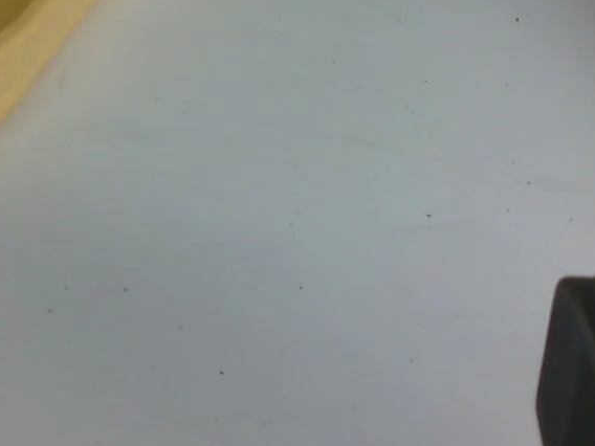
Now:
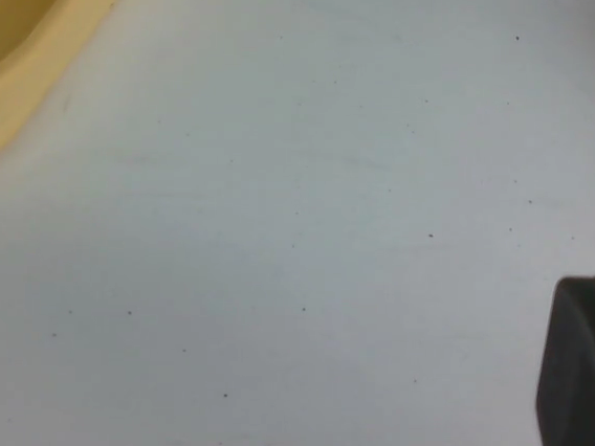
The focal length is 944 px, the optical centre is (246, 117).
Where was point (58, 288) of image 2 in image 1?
[54, 264]
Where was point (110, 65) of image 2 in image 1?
[107, 41]
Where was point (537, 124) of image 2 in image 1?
[536, 105]
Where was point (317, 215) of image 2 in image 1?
[315, 193]
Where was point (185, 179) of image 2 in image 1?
[183, 157]
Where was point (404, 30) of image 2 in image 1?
[404, 10]
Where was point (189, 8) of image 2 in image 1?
out of view
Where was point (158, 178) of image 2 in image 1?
[155, 155]
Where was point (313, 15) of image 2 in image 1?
out of view
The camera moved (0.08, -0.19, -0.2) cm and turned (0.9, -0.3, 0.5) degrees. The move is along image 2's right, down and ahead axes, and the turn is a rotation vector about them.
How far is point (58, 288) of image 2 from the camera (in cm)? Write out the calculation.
Same point in image 1: (54, 264)
Lens distortion: small
Corrected for the turn = (54, 264) rotated by (-0.9, 0.3, -0.5) degrees = (60, 281)
Disparity in y = 281 − 288 = -7 px, too small to triangulate
Depth ≈ 22.7 cm
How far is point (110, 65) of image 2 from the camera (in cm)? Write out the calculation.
Same point in image 1: (107, 41)
Lens distortion: small
Corrected for the turn = (107, 41) rotated by (-0.9, 0.3, -0.5) degrees = (112, 57)
Disparity in y = 57 − 65 = -8 px, too small to triangulate
Depth ≈ 28.4 cm
